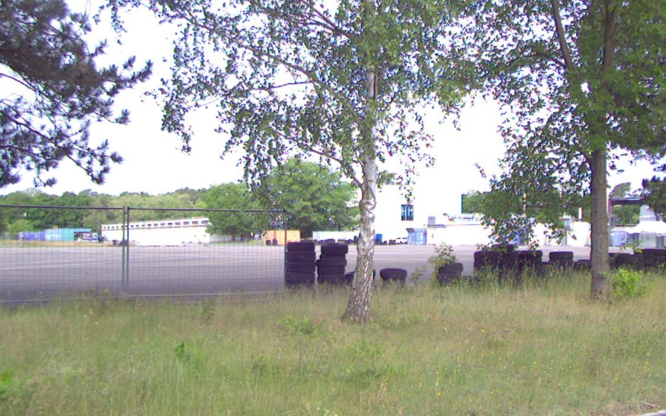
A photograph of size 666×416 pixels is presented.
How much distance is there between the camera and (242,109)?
10.1m

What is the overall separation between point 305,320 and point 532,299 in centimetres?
425

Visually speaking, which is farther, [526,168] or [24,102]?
[526,168]

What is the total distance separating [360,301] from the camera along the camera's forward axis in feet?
29.9

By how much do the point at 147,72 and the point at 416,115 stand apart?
191 inches

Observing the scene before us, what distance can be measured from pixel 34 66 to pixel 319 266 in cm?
714

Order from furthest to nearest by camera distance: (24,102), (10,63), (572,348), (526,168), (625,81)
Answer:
(526,168)
(625,81)
(24,102)
(10,63)
(572,348)

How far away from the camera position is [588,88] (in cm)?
1172

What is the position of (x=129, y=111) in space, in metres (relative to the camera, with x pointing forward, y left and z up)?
(9.70, 3.14, 1.42)

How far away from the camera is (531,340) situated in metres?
7.43

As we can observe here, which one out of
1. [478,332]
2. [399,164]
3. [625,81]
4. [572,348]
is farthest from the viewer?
[399,164]

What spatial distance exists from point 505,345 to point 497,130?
699 cm

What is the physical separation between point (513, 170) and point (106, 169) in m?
8.35

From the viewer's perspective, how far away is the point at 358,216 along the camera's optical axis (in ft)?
30.5

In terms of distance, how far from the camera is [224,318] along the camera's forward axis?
8.95m

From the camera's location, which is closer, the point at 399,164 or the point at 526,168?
the point at 399,164

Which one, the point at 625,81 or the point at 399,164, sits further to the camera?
the point at 399,164

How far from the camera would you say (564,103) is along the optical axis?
35.9 feet

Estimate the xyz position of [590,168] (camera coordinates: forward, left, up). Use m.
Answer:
(11.29, -4.55, 0.66)

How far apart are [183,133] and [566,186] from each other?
7.81 metres

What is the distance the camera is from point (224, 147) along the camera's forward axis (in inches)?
397

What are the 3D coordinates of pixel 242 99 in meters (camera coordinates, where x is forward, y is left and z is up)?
(10.36, 1.48, 1.70)

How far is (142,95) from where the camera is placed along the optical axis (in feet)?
31.2
